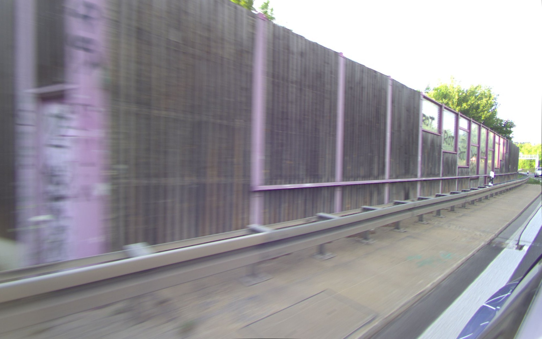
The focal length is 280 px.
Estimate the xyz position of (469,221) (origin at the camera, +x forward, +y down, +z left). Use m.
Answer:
(7.17, 1.36, -5.16)

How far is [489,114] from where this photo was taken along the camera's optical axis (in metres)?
21.9

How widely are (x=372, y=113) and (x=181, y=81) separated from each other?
4331mm

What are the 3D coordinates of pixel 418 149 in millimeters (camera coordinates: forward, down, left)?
(7780, -451, -4197)

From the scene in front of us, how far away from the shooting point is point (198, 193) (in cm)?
336

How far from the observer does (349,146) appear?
217 inches

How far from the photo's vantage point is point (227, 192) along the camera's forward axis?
11.9 ft

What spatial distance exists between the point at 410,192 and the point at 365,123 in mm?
2773

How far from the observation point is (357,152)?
5693 millimetres

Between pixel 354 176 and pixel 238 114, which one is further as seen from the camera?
pixel 354 176

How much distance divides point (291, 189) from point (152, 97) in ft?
7.99

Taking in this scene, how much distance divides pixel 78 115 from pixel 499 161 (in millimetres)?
21822

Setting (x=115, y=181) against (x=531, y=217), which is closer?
(x=115, y=181)

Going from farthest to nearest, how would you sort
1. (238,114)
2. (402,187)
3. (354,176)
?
(402,187)
(354,176)
(238,114)

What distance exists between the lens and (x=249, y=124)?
3.86 metres

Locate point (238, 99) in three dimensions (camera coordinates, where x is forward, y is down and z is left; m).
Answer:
(3.69, -0.85, 0.38)

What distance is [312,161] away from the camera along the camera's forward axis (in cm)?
479

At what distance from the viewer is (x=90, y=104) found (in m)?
2.59

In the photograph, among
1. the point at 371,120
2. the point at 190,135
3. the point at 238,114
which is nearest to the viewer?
the point at 190,135

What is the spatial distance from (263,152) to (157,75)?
172cm

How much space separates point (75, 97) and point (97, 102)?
182 mm

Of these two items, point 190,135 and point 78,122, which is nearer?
point 78,122

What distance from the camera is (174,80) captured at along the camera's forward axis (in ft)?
10.1
